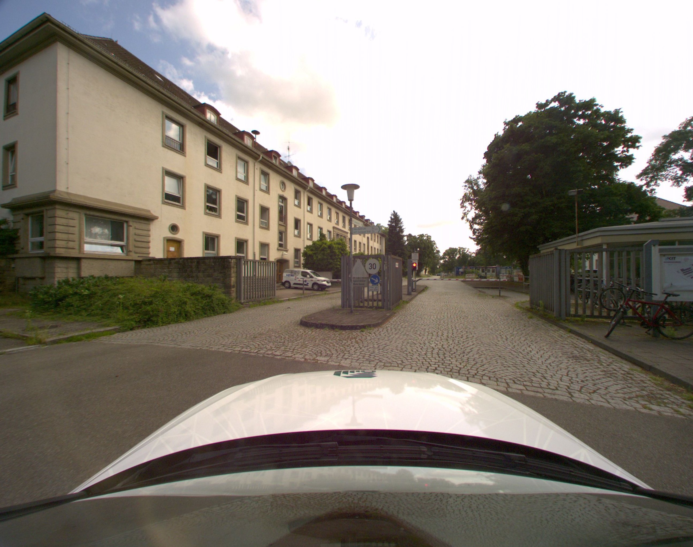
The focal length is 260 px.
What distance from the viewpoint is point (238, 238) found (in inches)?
855

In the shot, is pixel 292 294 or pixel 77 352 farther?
pixel 292 294

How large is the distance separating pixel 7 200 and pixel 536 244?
3978cm

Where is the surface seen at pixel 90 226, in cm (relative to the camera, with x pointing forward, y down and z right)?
(1313, -228, -1321)

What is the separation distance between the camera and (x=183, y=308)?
31.2ft

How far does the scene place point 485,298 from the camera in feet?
50.2

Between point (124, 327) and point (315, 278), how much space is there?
1506cm

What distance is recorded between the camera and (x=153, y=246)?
1540cm

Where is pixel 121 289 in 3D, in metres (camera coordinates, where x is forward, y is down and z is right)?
(9.57, 0.65, -8.49)

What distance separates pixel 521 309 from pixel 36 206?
881 inches

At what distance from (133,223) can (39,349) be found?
1098 centimetres

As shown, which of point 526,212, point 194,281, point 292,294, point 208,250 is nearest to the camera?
point 194,281

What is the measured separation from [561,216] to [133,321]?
30.8 meters

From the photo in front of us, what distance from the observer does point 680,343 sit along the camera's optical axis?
5294 mm

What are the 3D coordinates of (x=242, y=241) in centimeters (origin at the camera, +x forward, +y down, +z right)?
(2240, -261, -939)

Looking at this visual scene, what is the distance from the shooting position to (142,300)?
8625 millimetres

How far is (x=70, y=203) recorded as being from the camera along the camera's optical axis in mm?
11815

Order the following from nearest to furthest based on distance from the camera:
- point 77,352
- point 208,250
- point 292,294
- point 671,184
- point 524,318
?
point 77,352
point 524,318
point 292,294
point 208,250
point 671,184

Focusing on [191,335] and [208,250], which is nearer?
[191,335]

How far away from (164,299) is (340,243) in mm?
19859

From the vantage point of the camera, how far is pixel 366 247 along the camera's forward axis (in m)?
56.6

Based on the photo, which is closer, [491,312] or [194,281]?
[491,312]

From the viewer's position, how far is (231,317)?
9714 millimetres
